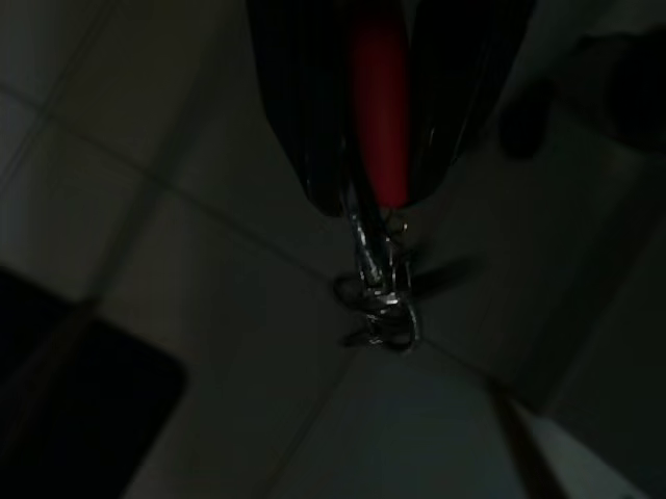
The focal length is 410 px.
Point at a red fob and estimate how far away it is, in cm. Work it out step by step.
Pixel: (380, 104)
Opposite edges: (352, 105), (409, 102)
Size in the image = √((409 − 352)² + (105 − 102)²) = 57 px
Real size ≈ 1.0 cm
Depth = focal length × real size ÷ size in the image = 410 × 1.0 ÷ 57 = 7.2 cm
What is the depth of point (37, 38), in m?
0.727
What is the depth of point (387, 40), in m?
0.069
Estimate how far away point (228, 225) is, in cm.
71.7
